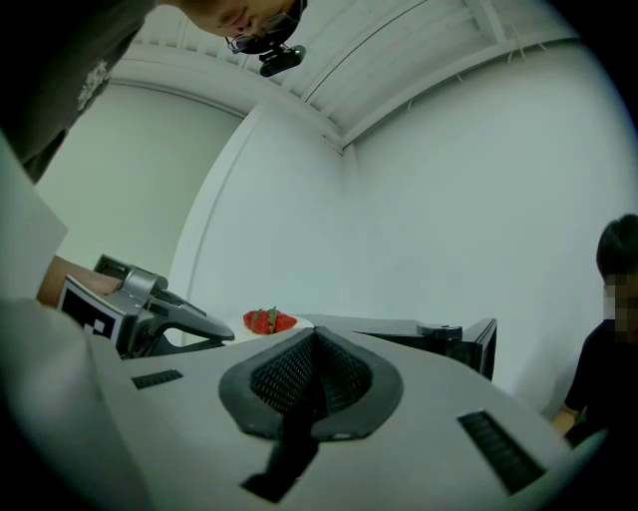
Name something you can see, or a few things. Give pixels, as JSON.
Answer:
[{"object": "held plate", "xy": [243, 337]}]

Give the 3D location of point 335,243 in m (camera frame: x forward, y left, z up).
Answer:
(1.093, -0.113, 0.082)

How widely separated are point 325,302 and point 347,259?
1.162 feet

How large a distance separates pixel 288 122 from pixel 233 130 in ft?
1.608

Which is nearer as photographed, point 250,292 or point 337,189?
point 250,292

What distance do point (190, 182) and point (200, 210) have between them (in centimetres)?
36.8

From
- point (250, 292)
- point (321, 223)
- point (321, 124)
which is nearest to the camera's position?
point (250, 292)

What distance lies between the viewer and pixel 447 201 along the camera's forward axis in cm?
69.3

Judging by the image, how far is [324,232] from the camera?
1047 mm

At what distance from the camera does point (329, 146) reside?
1.383m

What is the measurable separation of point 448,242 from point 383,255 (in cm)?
40.0

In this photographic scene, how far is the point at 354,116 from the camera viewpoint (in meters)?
1.249

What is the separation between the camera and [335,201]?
1204mm

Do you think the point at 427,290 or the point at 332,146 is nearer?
the point at 427,290

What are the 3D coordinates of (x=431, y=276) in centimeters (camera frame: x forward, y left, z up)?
(71.0, -60.6, -12.4)

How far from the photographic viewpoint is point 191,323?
11.7 cm

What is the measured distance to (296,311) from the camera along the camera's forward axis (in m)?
0.787

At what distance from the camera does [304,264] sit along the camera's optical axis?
0.891 meters
